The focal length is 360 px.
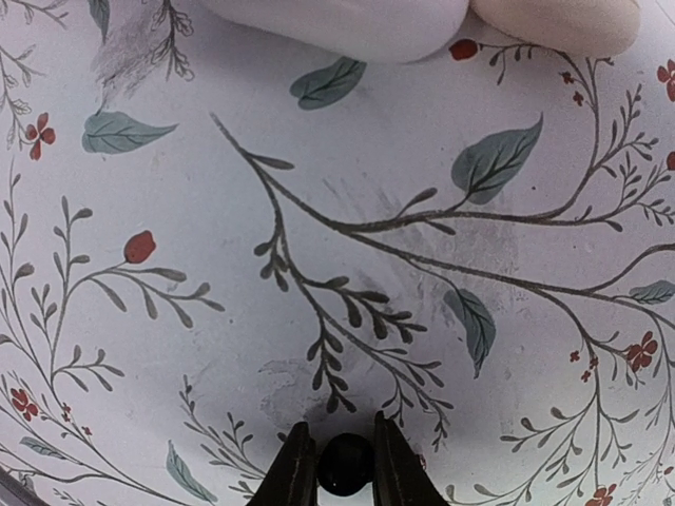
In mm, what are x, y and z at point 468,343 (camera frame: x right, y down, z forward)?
(35, 25, 90)

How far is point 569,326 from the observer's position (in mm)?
89

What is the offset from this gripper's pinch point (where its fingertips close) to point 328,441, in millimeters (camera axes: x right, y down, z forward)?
(-4, 3, 1)

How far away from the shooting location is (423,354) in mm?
91

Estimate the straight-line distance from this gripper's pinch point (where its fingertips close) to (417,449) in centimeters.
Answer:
2.3

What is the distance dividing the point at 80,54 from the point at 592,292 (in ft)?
0.558

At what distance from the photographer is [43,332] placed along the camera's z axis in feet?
0.300

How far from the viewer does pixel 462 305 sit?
89 mm

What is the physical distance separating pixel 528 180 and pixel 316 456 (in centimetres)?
9.8

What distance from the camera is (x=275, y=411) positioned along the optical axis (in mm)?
93

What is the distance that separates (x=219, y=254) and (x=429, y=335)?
0.189ft

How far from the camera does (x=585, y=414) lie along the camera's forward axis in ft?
0.309

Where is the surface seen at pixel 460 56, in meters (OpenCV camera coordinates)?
(0.031, -0.050, 0.079)

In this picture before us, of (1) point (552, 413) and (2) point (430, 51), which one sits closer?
(2) point (430, 51)

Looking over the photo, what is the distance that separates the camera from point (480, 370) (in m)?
0.091

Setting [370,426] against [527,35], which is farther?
[370,426]

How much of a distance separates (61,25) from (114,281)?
0.088m

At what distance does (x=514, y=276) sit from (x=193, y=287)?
8.4 centimetres

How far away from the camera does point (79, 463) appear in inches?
3.92

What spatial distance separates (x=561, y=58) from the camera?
78 millimetres

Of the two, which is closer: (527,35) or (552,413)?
(527,35)

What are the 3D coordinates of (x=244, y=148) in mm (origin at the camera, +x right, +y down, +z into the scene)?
(-23, -25, 83)

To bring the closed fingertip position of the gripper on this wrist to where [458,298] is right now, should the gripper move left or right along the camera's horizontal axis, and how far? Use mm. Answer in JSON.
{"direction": "right", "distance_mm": 29}

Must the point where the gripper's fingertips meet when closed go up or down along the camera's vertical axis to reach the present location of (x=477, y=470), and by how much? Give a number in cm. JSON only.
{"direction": "down", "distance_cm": 2.0}

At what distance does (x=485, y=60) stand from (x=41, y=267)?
14.5 centimetres
